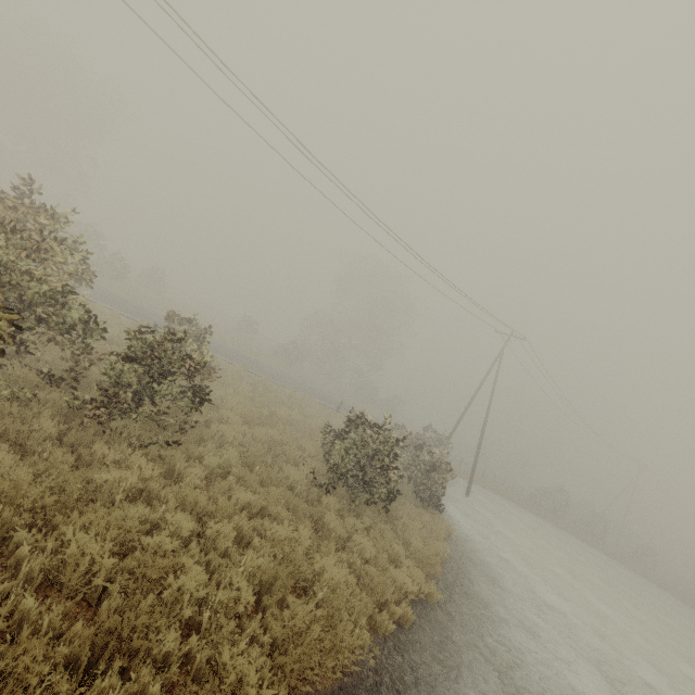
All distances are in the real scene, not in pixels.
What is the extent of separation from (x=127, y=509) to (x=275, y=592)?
252 cm

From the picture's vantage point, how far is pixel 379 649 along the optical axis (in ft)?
18.6

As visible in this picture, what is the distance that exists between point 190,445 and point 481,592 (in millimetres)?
9188

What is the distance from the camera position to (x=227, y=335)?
34219 mm

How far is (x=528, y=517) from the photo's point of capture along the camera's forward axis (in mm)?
31469

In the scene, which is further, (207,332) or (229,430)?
(207,332)

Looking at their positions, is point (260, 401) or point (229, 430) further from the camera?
point (260, 401)

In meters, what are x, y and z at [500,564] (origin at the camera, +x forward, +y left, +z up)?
(13.71, -6.02, -8.55)

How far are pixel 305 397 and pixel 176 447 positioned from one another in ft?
50.7

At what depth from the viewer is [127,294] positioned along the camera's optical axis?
2738cm

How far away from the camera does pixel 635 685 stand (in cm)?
1008

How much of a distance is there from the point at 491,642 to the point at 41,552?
350 inches

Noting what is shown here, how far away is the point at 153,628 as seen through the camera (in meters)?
3.72

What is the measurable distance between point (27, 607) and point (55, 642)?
17.1 inches

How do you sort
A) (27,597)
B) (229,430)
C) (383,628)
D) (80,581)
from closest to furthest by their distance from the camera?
(27,597), (80,581), (383,628), (229,430)

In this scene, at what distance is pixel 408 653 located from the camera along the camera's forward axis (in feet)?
19.7

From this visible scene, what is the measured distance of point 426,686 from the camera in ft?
18.1

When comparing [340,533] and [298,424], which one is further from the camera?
[298,424]

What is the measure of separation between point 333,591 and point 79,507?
411 centimetres

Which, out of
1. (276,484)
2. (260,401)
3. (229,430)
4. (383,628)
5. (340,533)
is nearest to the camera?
(383,628)
